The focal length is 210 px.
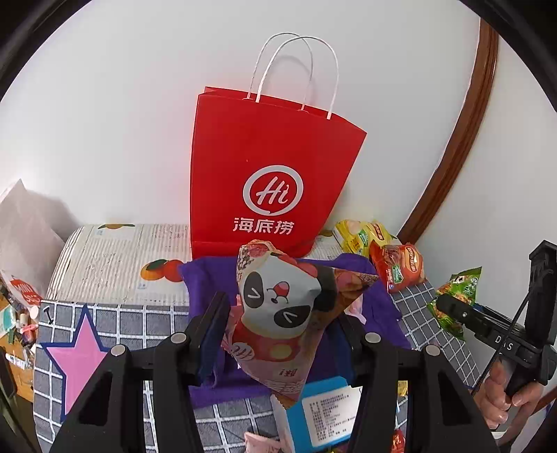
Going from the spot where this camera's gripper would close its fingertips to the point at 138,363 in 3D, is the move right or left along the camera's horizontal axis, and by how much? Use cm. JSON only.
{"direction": "left", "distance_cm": 5.2}

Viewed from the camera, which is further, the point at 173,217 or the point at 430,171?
the point at 430,171

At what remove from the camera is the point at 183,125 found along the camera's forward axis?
0.943 feet

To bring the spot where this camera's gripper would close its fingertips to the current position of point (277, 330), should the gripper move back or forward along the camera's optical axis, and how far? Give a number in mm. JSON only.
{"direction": "back", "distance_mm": 47}

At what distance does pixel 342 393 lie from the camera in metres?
0.195

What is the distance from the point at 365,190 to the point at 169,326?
0.519 metres

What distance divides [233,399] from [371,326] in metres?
0.266

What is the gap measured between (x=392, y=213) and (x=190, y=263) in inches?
23.73

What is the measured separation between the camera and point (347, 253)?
1.454 ft

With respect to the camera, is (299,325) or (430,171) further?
(430,171)

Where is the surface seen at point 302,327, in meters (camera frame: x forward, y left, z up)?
(0.084, -0.012, -0.036)

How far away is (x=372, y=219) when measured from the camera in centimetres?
59.7

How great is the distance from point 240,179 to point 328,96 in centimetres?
23.7

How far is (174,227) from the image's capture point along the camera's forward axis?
40.5 centimetres

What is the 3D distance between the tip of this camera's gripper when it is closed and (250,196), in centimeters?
18.6

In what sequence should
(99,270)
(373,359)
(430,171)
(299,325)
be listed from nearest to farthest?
(373,359) → (299,325) → (99,270) → (430,171)

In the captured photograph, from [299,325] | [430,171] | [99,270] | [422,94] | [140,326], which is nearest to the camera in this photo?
[299,325]

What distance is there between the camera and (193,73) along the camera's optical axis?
230mm

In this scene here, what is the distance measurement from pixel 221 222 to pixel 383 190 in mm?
449

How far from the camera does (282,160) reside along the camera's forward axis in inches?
10.09

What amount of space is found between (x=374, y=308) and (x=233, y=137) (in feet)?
1.210

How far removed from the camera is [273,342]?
0.279 ft

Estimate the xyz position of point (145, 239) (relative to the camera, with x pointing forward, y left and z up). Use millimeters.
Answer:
(359, 251, 4)

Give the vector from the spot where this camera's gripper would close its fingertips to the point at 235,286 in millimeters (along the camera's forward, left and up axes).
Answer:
(199, 62, -36)

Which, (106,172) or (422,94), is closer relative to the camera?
(106,172)

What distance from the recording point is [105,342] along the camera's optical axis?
20.1 cm

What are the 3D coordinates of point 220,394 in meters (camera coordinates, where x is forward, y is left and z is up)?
(0.189, 0.061, -0.170)
